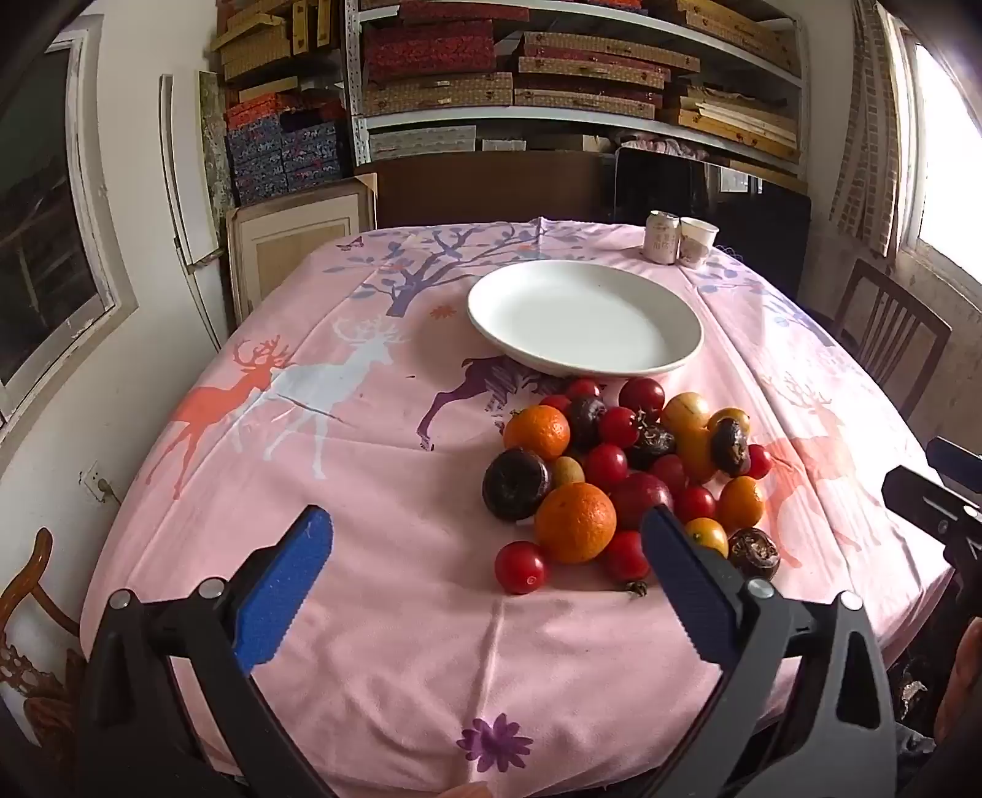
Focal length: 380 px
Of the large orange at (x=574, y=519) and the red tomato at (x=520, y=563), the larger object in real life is the large orange.
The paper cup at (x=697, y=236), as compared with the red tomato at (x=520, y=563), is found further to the right in the image.
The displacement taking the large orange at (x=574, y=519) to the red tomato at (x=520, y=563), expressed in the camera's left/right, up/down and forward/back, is 2.9 cm left, 2.3 cm down and 0.4 cm back.
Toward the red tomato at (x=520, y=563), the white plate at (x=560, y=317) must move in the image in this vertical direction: down.
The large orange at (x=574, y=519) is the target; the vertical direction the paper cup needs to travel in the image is down.
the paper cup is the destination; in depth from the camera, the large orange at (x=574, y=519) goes farther
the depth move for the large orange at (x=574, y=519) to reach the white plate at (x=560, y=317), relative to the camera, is farther
